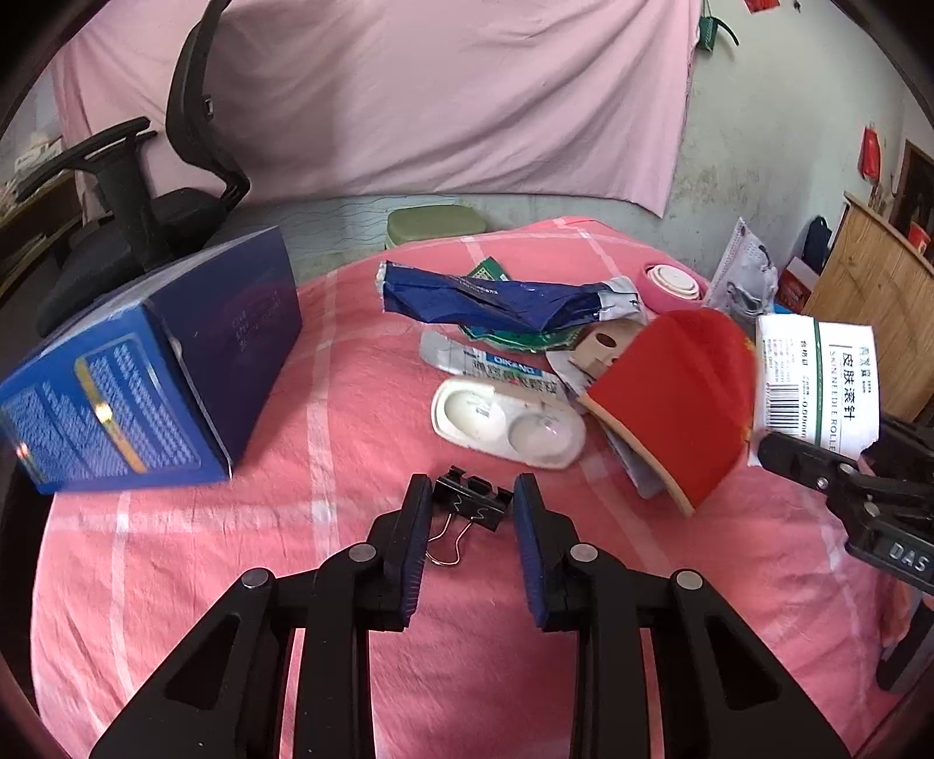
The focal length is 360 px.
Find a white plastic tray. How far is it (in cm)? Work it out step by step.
Pixel: (508, 424)
Edge pixels: (432, 400), (583, 443)
Apparent span = sqrt((583 - 432)**2 + (443 - 400)**2) = 157 px
Actual span ~ 5.8 cm
Depth = focal length * actual span / apparent span = 360 * 5.8 / 157 = 13.3 cm
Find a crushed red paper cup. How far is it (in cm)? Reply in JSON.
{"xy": [678, 397], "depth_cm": 11.4}
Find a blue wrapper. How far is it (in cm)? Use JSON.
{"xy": [497, 298], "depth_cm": 16.9}
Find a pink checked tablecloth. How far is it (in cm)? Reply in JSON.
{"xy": [216, 545], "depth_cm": 9.5}
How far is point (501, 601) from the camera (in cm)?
9.4
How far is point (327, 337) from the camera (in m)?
0.180
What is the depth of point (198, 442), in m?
0.096
